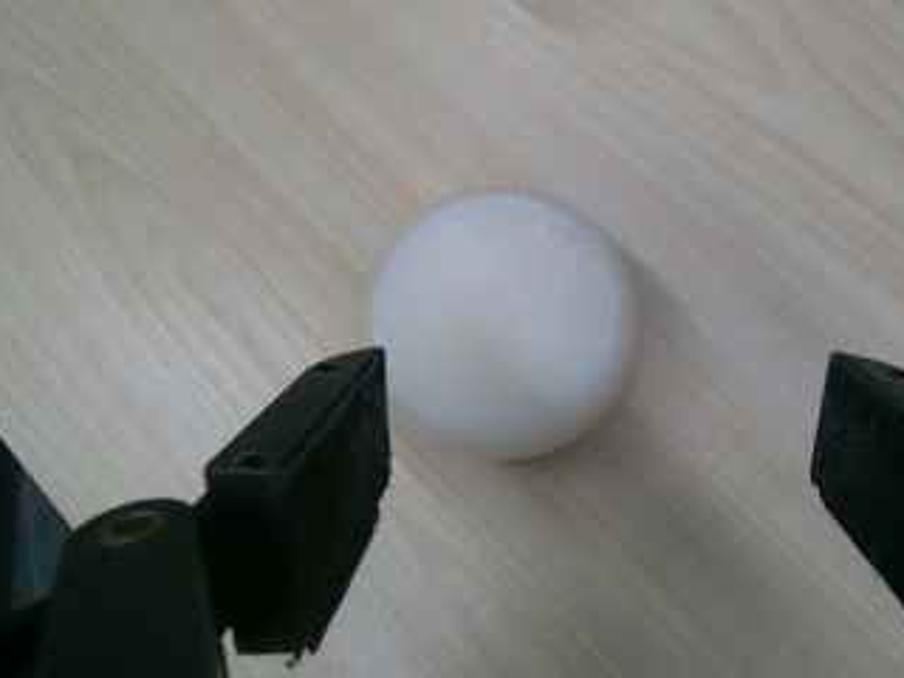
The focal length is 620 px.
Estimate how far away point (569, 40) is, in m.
0.194
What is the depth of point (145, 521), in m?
0.064
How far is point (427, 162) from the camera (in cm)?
18.8
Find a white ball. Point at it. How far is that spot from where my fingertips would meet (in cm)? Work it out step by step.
Where the fingertips would meet: pixel (590, 374), depth: about 11.2 cm
White ball: pixel (504, 292), depth: about 14.1 cm
Forward = object depth - fingertip depth = 14.1 - 11.2 = 2.9 cm
Right of the fingertips: about -1.7 cm
Down from the fingertips: about -1.7 cm
Total distance = sqrt(forward^2 + right^2 + down^2) = sqrt(2.9^2 + (-1.7)^2 + (-1.7)^2) = 3.8 cm
